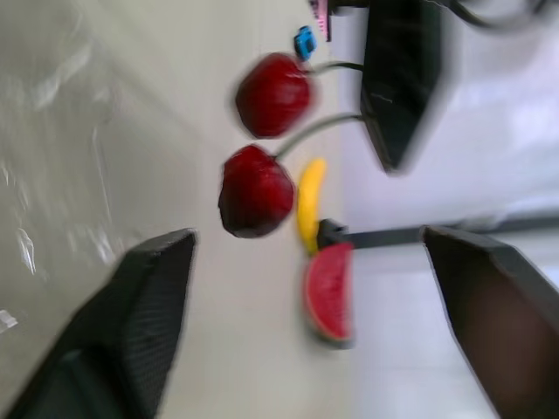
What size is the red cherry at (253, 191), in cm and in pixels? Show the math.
Real size ≈ 2.5 cm
Opposite edges: (223, 222), (280, 165)
Size in pixels = √((280 - 223)² + (222 - 165)²) = 81 px
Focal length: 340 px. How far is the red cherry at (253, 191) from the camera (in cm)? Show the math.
Distance = focal length × real size / size in pixels = 340 × 2.5 / 81 = 10.5 cm
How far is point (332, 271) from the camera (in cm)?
49.3
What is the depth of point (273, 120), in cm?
11.5
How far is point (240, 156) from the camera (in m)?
0.109
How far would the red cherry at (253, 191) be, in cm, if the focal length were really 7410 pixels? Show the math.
Distance = focal length × real size / size in pixels = 7410 × 2.5 / 81 = 228.7 cm
